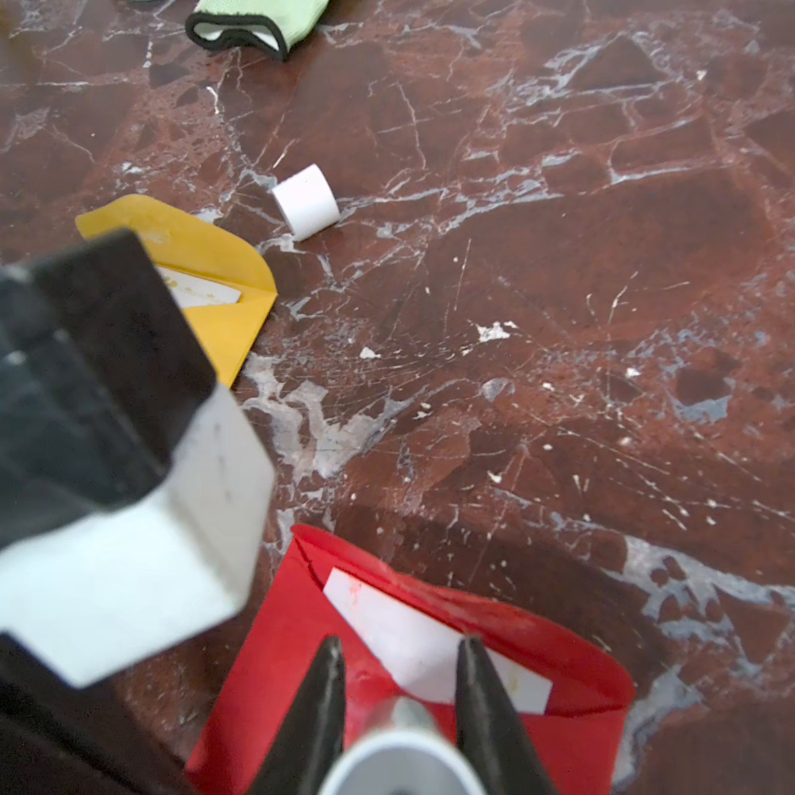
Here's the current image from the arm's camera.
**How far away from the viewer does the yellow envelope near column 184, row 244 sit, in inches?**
7.7 in

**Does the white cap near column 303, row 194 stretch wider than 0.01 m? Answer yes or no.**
yes

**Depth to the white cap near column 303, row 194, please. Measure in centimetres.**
19.3 cm

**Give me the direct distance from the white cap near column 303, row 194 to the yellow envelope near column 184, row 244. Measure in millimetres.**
56 mm

